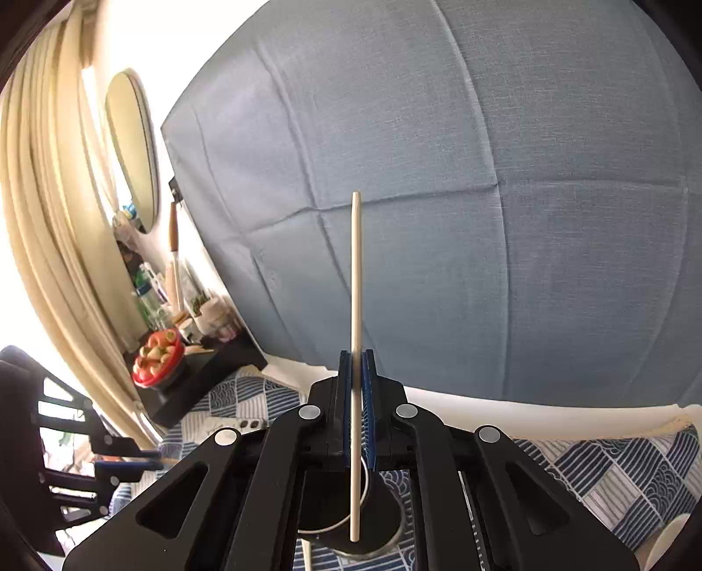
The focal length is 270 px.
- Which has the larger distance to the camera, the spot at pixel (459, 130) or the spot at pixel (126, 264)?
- The spot at pixel (126, 264).
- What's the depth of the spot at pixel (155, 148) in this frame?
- 18.4 in.
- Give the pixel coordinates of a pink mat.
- No pink mat visible.
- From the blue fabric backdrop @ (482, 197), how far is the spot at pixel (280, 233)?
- 10.9 in.
